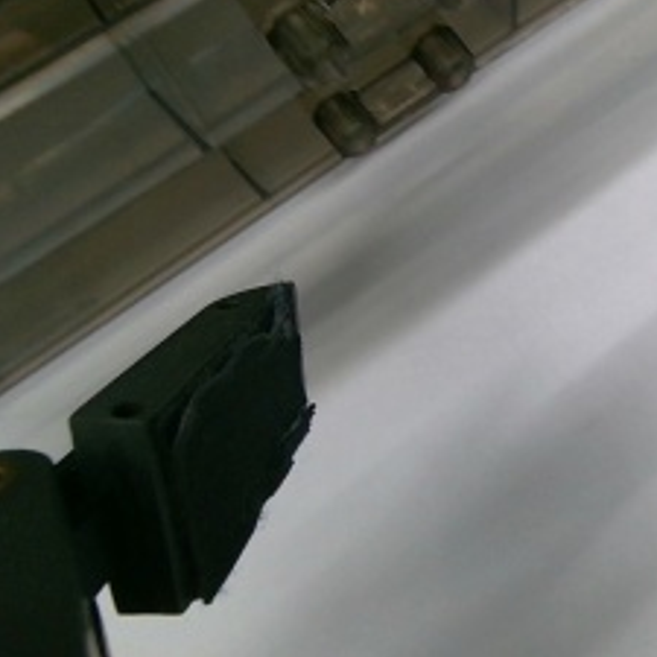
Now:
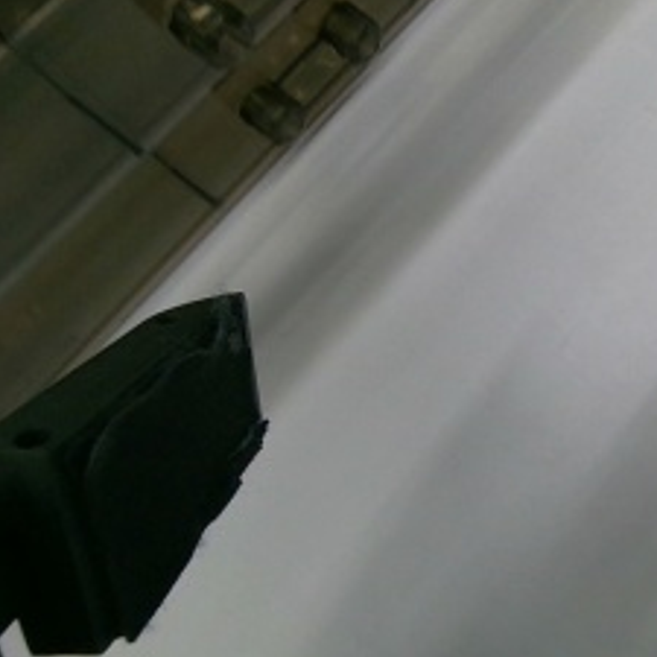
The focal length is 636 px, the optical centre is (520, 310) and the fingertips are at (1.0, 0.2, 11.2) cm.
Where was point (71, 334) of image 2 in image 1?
[91, 297]
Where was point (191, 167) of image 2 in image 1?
[250, 161]
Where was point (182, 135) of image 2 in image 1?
[251, 134]
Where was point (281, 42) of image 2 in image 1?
[374, 58]
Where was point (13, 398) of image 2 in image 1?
[18, 348]
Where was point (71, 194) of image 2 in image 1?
[126, 174]
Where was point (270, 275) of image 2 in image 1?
[313, 269]
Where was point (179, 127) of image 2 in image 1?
[251, 128]
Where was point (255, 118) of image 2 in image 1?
[327, 124]
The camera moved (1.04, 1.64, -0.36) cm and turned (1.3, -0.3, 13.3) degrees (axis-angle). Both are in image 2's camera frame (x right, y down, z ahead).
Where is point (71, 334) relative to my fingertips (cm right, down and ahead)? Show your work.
Match in image 1: (91, 297)
Lens distortion: small
With the camera's turn undone = (91, 297) rotated by (-1.3, 0.3, -13.3) degrees = (105, 410)
Disparity in y = 410 - 334 = 76 px
Pixels from centre = 410 - 310 = 100 px
Depth = (focal length * move down - pixels from centre * move ahead) / disparity = (636 * 1.64 - 100 * (-0.36)) / 76 = (1043.04 - (-36)) / 76 = 1079.04 / 76 = 14.2 cm
Right of the camera = (x - centre x) * depth / focal length = (71 - 520) * 14.2 / 636 = -10.0 cm
Down from the camera = (y - centre y) * depth / focal length = (334 - 310) * 14.2 / 636 = 0.5 cm
Offset = (right, down, depth) - fingertips = (-10.0, 0.5, 14.2) - (1.0, 0.2, 11.2) = (-11.0, 0.3, 3.0) cm
If I closed now, would that point be between the fingertips? no
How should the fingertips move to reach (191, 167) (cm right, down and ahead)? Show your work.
Match in image 1: (250, 161)
Lens distortion: small
With the camera's turn undone = (250, 161) rotated by (-1.3, 0.3, -13.3) degrees = (230, 241)
Disparity in y = 241 - 167 = 74 px
Pixels from centre = 241 - 310 = -69 px
Depth = (focal length * move down - pixels from centre * move ahead) / disparity = (636 * 1.64 - (-69) * (-0.36)) / 74 = (1043.04 - 24.84) / 74 = 1018.2 / 74 = 13.8 cm
Right of the camera = (x - centre x) * depth / focal length = (191 - 520) * 13.8 / 636 = -7.1 cm
Down from the camera = (y - centre y) * depth / focal length = (167 - 310) * 13.8 / 636 = -3.1 cm
Offset = (right, down, depth) - fingertips = (-7.1, -3.1, 13.8) - (1.0, 0.2, 11.2) = (-8.1, -3.3, 2.6) cm
If I closed now, would that point be between the fingertips? no
